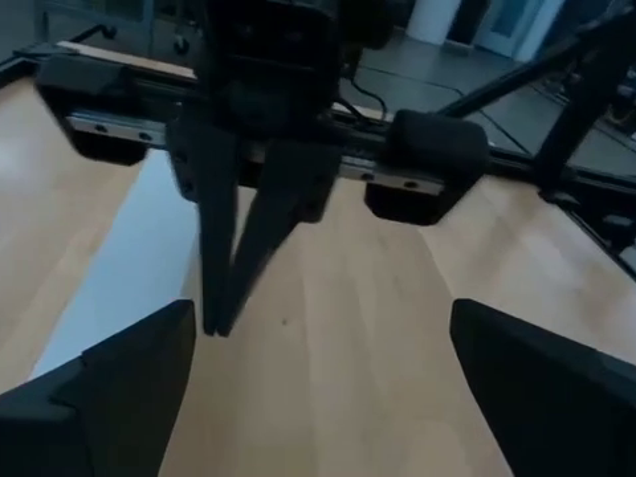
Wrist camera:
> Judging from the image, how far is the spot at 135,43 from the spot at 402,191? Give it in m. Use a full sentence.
The spot at 135,43 and the spot at 402,191 are 2.984m apart.
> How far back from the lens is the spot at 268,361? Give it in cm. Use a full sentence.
Relative to the camera, the spot at 268,361 sits at a depth of 25.8cm.
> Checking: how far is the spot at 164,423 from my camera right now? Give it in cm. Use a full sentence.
Measured from the camera, the spot at 164,423 is 8.5cm away.
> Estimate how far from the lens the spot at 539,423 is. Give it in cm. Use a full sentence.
The distance between the lens and the spot at 539,423 is 7.9cm.
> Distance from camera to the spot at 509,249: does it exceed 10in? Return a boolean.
true
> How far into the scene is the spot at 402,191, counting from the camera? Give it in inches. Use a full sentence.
Measured from the camera, the spot at 402,191 is 8.2in away.
